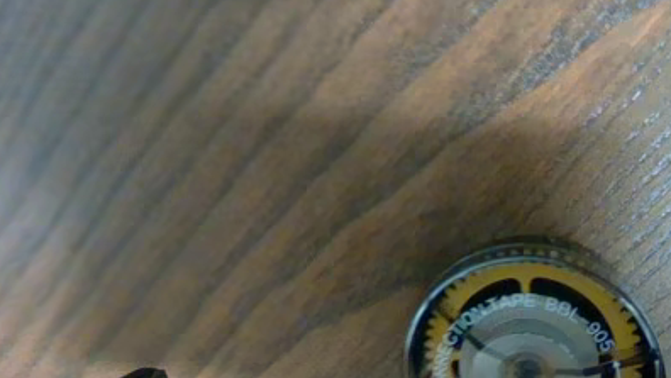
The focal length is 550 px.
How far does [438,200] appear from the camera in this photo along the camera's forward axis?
4.29 inches

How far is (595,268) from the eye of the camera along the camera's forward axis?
0.096 meters

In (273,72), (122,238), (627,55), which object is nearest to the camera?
(627,55)

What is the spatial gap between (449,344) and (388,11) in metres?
0.065

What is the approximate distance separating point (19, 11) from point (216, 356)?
0.302ft

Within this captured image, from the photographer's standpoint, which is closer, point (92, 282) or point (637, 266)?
point (637, 266)

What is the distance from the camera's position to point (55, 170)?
143 mm

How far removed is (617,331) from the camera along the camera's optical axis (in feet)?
0.297

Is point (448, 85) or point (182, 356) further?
point (182, 356)

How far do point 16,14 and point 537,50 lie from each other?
0.119 m

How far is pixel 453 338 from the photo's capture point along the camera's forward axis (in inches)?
4.01

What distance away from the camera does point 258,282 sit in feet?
0.416

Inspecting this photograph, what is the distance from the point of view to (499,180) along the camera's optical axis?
0.104 m

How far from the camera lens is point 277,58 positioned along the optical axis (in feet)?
0.385

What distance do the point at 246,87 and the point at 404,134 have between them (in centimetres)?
3.6

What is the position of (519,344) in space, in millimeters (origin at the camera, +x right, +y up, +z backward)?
(34, -29, -97)

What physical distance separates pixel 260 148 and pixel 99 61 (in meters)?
0.043

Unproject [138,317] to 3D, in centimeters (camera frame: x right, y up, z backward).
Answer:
(-4.7, -3.1, -14.1)

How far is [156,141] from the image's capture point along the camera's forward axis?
0.131 metres

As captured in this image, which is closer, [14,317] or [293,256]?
[293,256]

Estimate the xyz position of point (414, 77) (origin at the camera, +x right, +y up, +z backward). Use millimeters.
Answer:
(16, 22, -107)

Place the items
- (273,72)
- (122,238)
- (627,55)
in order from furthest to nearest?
1. (122,238)
2. (273,72)
3. (627,55)

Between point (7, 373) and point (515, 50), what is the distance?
0.505 feet
